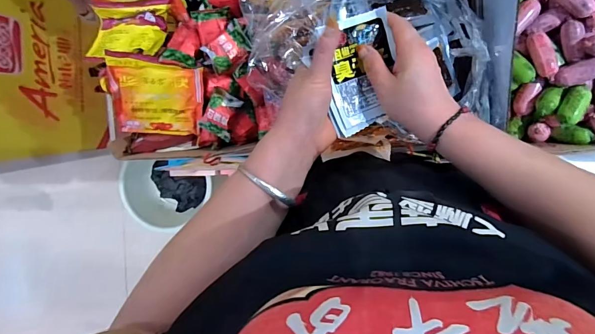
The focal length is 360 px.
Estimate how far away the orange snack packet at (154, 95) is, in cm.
55.5
